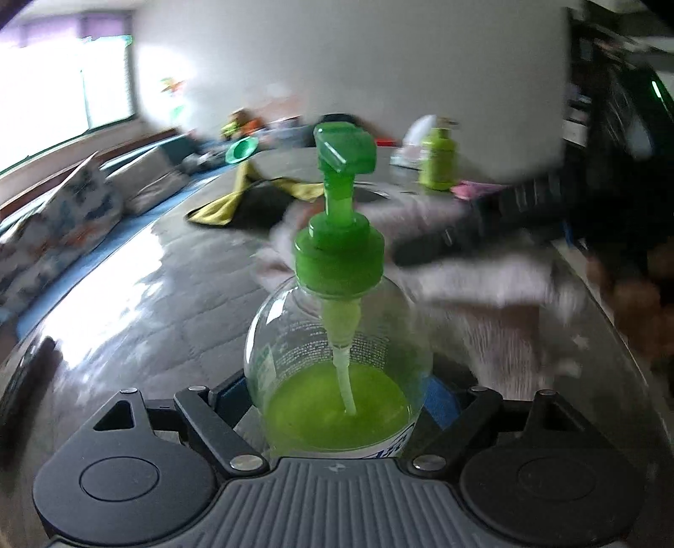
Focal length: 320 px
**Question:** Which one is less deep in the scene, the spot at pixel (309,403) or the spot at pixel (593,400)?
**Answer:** the spot at pixel (309,403)

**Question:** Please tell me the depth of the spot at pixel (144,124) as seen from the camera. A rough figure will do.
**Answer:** approximately 95 in

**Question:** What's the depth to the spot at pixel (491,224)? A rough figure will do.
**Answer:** approximately 5 in

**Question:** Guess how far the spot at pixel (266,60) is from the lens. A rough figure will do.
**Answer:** approximately 80 in

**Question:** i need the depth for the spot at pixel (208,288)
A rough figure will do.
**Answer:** approximately 12 in

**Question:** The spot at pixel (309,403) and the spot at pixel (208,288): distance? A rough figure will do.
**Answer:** approximately 10 in

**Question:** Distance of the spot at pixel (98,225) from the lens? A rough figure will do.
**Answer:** approximately 53 in

